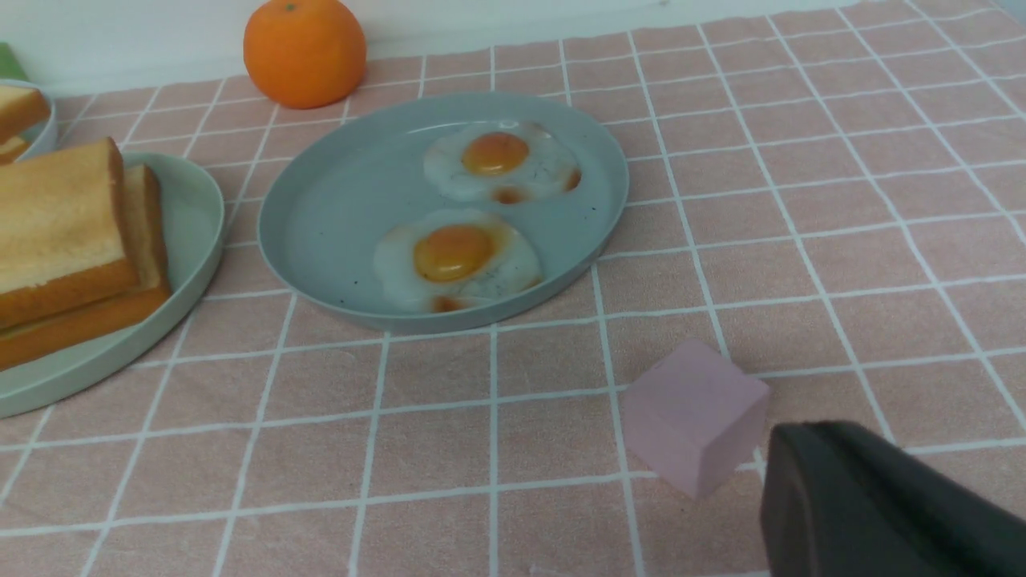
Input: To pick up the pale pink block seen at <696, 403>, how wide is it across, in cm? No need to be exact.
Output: 5
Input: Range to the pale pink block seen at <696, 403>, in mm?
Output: 235
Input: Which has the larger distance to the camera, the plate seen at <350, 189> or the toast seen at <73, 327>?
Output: plate
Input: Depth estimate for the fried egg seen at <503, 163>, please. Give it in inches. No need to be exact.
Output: 15
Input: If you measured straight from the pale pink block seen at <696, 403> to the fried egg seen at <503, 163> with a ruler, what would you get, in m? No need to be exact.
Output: 0.20
